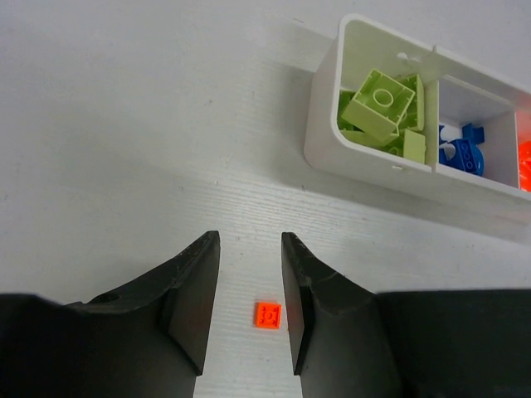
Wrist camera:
Prompt: If a push sent the orange lego at [268, 311] sliding toward the tiny blue lego at [473, 133], which direction would it head from the camera's viewpoint, right or left?
Response: right

Prompt: Is it wrong to say that the tiny blue lego at [473, 133] sits left of the orange lego at [268, 311] from the camera's point of view?
Response: yes

